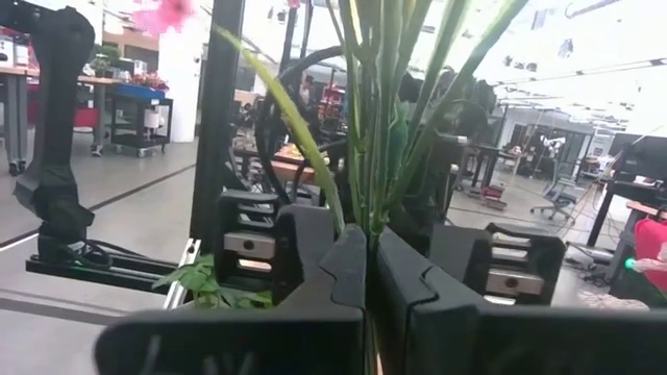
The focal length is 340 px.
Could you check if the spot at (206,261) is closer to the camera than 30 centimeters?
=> nope
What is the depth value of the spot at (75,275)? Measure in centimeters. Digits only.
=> 55.0
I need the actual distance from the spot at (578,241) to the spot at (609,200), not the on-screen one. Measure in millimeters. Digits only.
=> 551
